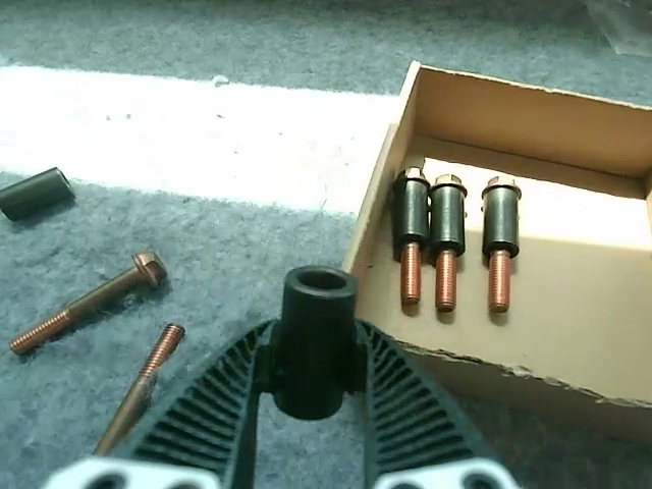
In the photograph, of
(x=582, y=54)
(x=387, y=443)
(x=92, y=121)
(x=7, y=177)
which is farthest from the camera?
(x=582, y=54)

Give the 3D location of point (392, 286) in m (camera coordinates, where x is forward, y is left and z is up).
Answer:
(0.232, -0.028, -0.021)

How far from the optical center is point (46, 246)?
24.6 centimetres

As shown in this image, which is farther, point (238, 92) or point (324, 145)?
point (238, 92)

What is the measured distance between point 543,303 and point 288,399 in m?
0.16

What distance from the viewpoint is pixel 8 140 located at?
0.29 meters

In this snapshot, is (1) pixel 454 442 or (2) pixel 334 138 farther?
(2) pixel 334 138

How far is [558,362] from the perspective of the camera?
21.1cm

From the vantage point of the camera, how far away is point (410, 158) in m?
0.28

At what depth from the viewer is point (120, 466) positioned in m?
0.07

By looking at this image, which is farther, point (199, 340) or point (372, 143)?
point (372, 143)

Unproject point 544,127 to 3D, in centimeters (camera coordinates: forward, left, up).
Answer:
(25.7, -11.5, 6.5)

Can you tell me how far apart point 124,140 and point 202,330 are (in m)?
0.14

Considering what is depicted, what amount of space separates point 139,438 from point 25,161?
0.27m

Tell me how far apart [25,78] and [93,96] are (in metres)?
0.06

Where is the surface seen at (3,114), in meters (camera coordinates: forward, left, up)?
(0.300, 0.219, 0.086)

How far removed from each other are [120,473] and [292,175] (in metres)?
0.22

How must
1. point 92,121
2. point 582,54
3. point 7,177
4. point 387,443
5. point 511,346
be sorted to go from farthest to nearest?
point 582,54 > point 92,121 > point 7,177 > point 511,346 > point 387,443

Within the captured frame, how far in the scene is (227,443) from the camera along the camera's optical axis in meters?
0.08

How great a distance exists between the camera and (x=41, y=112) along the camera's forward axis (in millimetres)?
301

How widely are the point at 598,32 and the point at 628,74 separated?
0.166 ft

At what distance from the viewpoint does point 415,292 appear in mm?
220

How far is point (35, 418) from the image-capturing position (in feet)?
0.65
